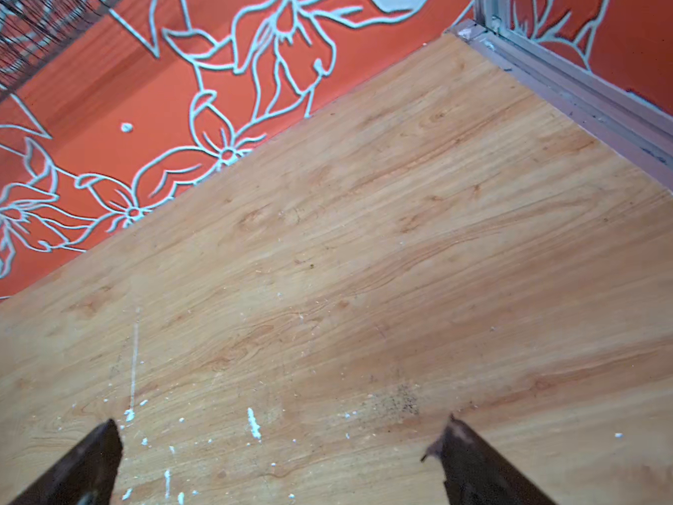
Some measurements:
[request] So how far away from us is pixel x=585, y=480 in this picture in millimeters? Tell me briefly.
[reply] The range from the camera to pixel x=585, y=480 is 223 mm.
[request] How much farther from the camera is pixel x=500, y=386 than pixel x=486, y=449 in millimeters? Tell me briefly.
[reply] The front-to-back separation from pixel x=486, y=449 back to pixel x=500, y=386 is 175 mm.
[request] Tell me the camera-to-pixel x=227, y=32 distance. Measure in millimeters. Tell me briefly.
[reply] Pixel x=227, y=32 has a depth from the camera of 466 mm.
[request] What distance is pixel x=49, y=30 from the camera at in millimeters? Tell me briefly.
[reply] The z-distance from the camera to pixel x=49, y=30 is 395 mm.
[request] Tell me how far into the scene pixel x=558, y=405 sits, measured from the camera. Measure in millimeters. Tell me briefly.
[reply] Pixel x=558, y=405 has a depth from the camera of 245 mm.
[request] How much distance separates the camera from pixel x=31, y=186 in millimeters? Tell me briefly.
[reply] The estimated depth of pixel x=31, y=186 from the camera is 531 mm.
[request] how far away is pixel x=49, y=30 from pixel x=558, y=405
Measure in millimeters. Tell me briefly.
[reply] distance from pixel x=558, y=405 to pixel x=49, y=30 is roughly 673 mm
